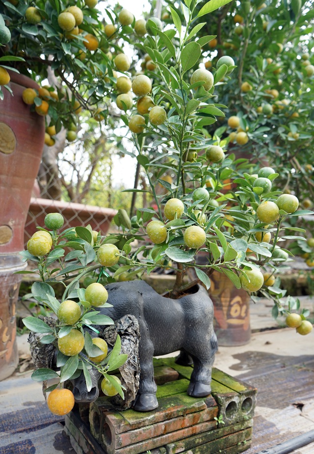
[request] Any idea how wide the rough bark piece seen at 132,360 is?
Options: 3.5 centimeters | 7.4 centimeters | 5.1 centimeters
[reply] 5.1 centimeters
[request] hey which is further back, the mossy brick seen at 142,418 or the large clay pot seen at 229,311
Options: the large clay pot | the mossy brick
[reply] the large clay pot
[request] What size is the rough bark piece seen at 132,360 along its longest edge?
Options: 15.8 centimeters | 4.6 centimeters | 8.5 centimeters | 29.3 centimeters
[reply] 15.8 centimeters
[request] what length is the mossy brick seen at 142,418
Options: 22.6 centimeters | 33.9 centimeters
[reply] 22.6 centimeters
